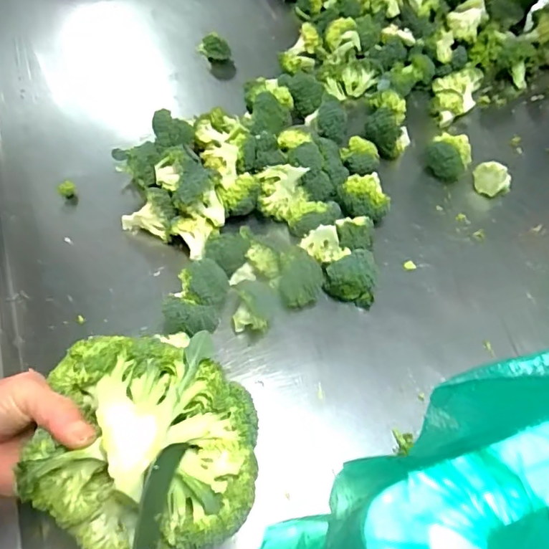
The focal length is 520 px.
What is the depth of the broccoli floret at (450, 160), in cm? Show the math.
Edges: (446, 132), (446, 182)
Physical size ≈ 6.3 cm
Size in the image = 182 - 132 = 50 px
Depth = focal length × physical size / size in the image = 520 × 6.3 / 50 = 65.5 cm
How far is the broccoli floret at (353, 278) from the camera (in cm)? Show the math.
Edges: (359, 248), (360, 307)
Physical size ≈ 6.2 cm
Size in the image = √((360 - 359)² + (307 - 248)²) = 59 px
Depth = focal length × physical size / size in the image = 520 × 6.2 / 59 = 54.6 cm
